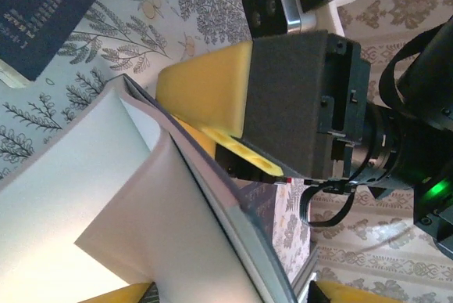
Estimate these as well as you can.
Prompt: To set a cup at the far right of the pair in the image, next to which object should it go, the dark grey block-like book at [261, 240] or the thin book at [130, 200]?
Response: the dark grey block-like book

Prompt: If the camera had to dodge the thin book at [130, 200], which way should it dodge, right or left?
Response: right

